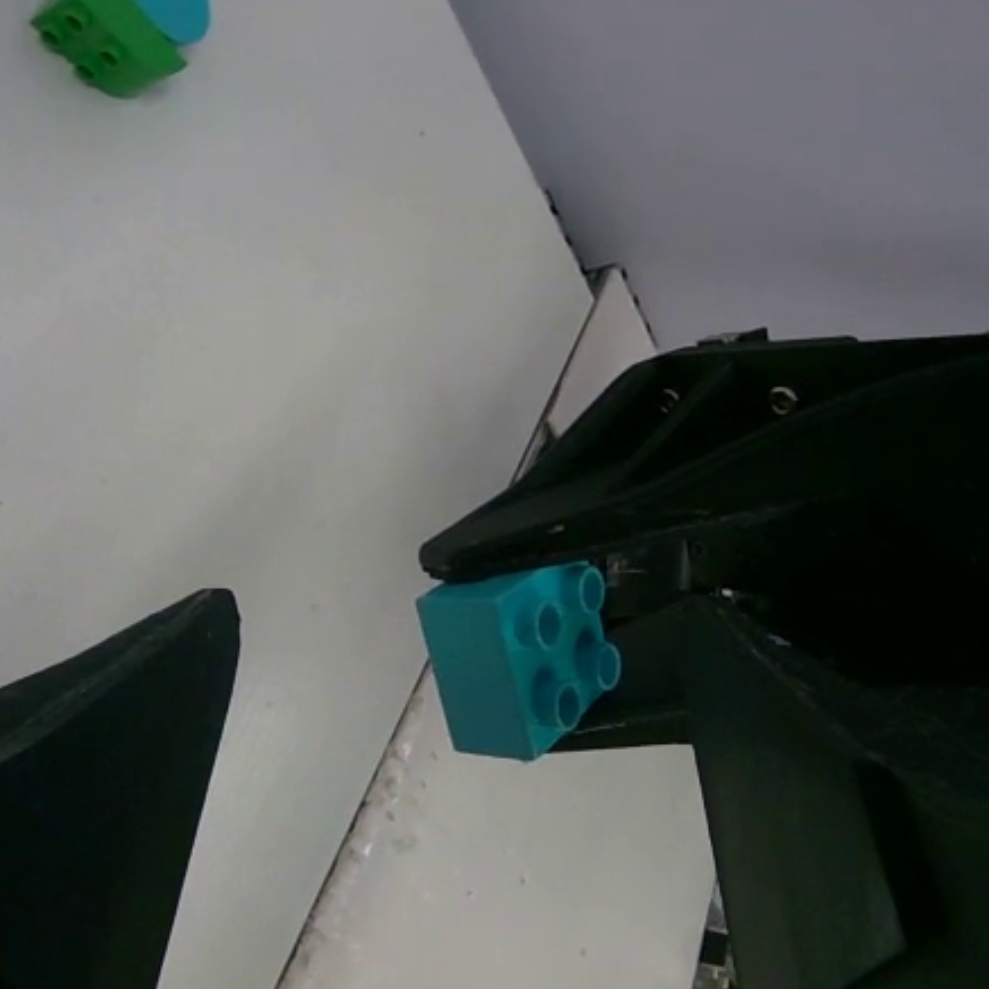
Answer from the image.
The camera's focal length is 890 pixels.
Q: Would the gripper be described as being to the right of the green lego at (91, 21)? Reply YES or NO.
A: YES.
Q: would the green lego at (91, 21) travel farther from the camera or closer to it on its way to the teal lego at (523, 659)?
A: Closer.
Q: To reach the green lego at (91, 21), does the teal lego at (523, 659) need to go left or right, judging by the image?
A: Left.
